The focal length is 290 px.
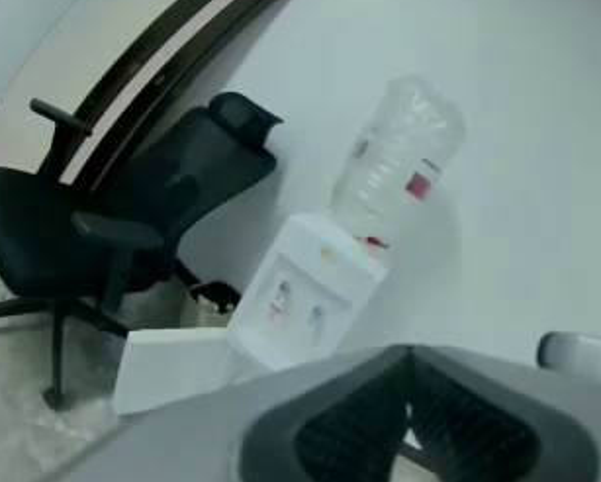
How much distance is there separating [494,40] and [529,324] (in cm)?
118.8

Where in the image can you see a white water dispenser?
[304, 302]

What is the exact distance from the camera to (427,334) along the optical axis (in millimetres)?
1078

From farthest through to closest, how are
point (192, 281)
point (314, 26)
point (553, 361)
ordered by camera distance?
point (192, 281), point (314, 26), point (553, 361)

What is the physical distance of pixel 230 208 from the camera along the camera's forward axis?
54.90 inches

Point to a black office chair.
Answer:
(69, 240)

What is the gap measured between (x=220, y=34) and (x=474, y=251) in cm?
138.8

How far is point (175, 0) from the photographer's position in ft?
3.08

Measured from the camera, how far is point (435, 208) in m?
1.02

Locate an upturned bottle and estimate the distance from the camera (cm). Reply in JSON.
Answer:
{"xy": [400, 155], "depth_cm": 68.4}

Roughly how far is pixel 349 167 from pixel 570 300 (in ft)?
3.31

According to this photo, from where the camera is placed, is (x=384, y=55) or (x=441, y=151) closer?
(x=441, y=151)

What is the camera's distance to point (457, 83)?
0.93m

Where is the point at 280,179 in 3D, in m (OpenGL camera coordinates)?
(-0.089, 0.262, -1.274)

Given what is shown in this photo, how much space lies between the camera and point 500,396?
0.06 meters

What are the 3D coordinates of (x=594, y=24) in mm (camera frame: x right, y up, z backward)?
(1181, 923, -621)

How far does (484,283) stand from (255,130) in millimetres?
1046

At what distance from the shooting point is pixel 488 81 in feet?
2.86

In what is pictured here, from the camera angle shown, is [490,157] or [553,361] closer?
[553,361]

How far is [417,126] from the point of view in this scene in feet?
2.13
